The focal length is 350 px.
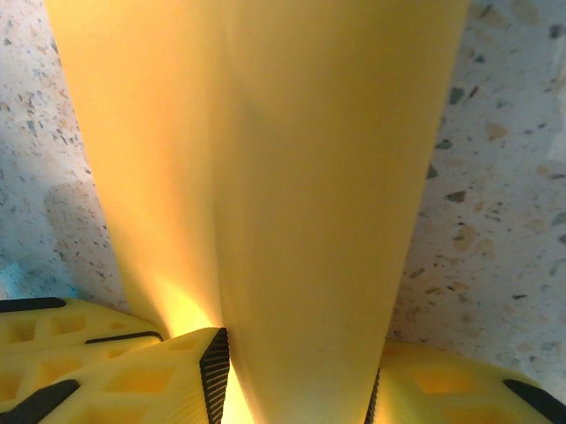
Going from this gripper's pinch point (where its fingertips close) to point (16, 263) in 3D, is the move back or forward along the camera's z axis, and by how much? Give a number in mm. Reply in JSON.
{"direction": "forward", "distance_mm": 43}

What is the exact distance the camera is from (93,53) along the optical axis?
0.075 metres

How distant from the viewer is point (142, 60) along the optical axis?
0.071m

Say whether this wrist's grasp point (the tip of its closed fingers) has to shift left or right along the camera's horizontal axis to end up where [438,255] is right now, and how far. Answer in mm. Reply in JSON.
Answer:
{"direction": "right", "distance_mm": 29}

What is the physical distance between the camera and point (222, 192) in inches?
3.06

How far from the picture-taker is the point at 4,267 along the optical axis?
5.57 inches

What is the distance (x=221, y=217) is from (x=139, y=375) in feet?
0.122

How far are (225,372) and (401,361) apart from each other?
0.148ft

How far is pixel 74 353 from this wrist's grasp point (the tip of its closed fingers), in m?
0.062

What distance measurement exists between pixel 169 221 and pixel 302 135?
46 millimetres

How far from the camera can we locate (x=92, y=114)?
8.4cm

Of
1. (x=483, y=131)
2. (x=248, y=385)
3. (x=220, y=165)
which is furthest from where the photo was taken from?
(x=248, y=385)

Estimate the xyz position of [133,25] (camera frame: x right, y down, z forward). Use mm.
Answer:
(-30, -38, 68)

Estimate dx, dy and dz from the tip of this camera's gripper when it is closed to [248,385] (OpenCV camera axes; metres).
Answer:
(-0.012, 0.015, 0.008)

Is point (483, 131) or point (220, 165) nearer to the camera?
point (483, 131)

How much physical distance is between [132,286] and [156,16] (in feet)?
0.266

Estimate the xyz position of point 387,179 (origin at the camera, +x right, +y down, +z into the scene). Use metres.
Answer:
(0.018, -0.006, 0.060)

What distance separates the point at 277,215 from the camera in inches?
2.81

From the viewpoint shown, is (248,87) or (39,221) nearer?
(248,87)

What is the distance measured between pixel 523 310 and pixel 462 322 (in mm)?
12

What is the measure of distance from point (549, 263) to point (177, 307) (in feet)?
0.311

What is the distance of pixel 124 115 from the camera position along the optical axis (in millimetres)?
80

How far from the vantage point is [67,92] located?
0.274ft

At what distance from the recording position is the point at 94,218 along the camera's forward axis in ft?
0.339

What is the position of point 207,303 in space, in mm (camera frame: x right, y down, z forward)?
(-22, 25, 99)

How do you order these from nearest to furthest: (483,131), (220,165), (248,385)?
(483,131) < (220,165) < (248,385)

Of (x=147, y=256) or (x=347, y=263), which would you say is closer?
(x=347, y=263)
